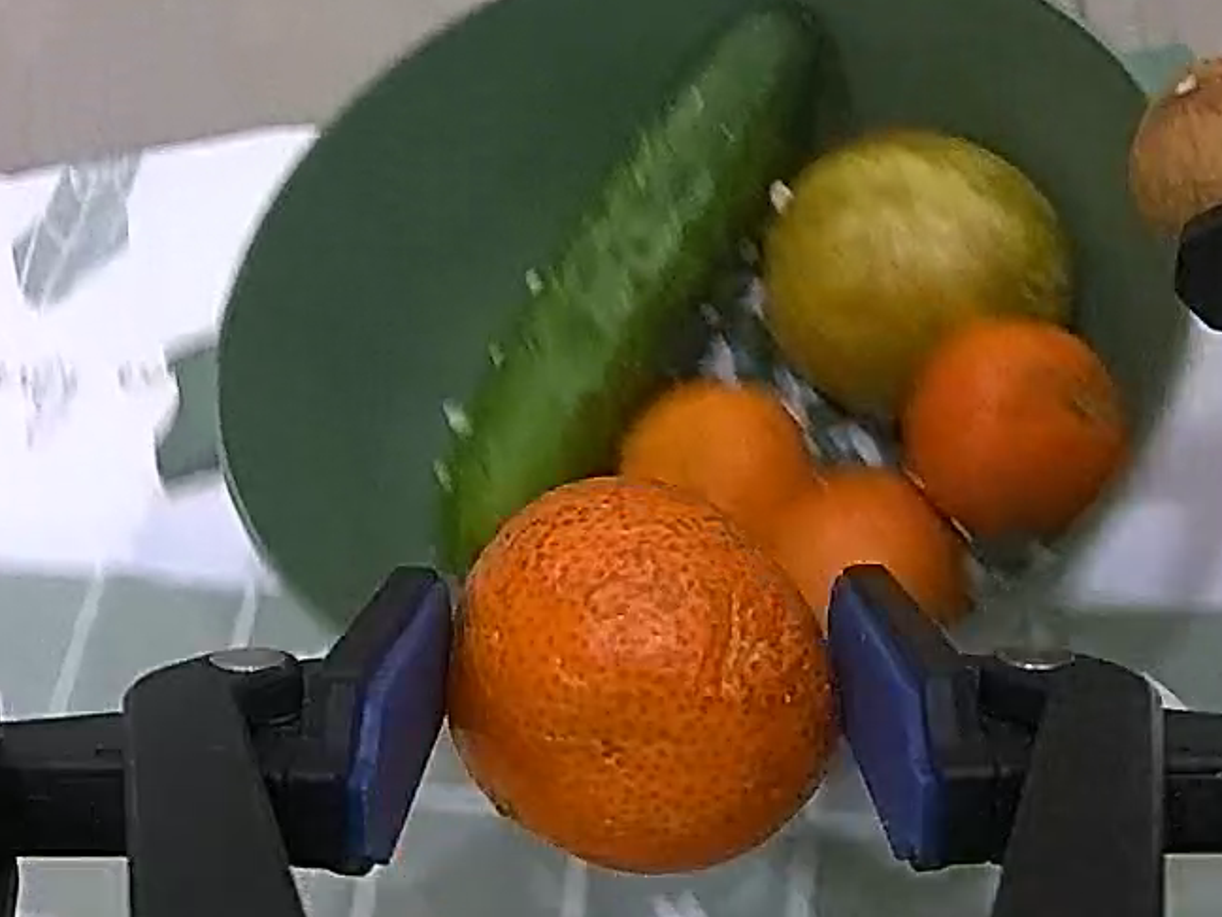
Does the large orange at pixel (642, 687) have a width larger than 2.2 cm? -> Yes.
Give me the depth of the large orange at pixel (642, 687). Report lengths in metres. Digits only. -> 0.139
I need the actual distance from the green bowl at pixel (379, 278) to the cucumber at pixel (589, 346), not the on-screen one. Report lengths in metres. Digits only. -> 0.055
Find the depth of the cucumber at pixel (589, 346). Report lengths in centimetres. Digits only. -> 30.1
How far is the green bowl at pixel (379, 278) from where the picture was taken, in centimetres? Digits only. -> 32.2
